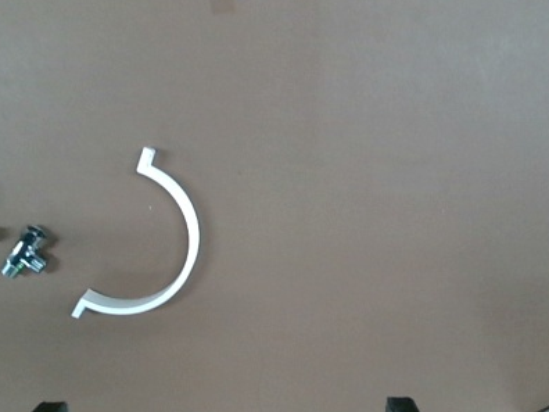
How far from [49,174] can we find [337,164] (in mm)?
297

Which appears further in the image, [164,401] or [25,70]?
[164,401]

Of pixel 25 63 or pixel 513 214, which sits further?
pixel 513 214

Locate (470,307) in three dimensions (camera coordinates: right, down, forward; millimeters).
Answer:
(211, 109, 580)

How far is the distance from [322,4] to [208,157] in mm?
188

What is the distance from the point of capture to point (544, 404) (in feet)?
1.97

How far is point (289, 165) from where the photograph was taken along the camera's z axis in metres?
0.55

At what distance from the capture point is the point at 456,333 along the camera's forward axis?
0.58 meters

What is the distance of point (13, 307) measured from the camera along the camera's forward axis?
56.9cm

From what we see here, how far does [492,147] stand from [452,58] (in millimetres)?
100

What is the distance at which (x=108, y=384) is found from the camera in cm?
58.5

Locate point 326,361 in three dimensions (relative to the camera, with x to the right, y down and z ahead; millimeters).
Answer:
(56, 169, 586)

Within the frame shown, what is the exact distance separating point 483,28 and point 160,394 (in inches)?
20.13

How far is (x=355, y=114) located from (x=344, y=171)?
58mm

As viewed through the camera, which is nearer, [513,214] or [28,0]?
[28,0]

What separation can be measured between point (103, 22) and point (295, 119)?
213 millimetres

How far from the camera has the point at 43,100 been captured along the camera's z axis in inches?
21.11

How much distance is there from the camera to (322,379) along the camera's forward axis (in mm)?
589

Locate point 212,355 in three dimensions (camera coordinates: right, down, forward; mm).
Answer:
(-67, 163, 582)

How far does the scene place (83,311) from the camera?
0.57m

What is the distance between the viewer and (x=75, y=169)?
548 mm
